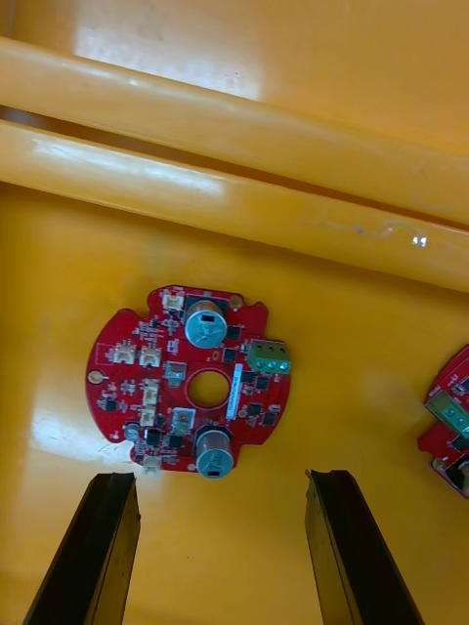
The span of the circuit board at x=139, y=381 from edge to edge is 92 mm.
